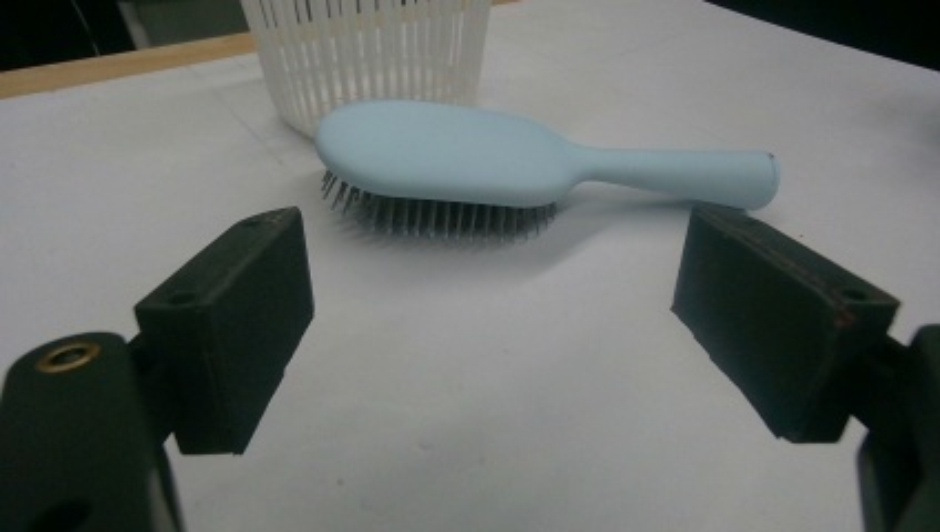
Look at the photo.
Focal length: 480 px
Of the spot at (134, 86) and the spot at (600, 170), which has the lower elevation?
spot at (134, 86)
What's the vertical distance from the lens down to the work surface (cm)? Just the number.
14.7
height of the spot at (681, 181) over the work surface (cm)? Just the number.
2.2
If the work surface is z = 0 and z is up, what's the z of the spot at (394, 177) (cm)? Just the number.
3.8
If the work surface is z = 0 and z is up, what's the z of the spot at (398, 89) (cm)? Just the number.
3.5
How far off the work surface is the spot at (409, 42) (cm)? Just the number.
5.7
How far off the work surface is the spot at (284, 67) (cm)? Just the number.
4.0
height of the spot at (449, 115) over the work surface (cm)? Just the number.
4.3
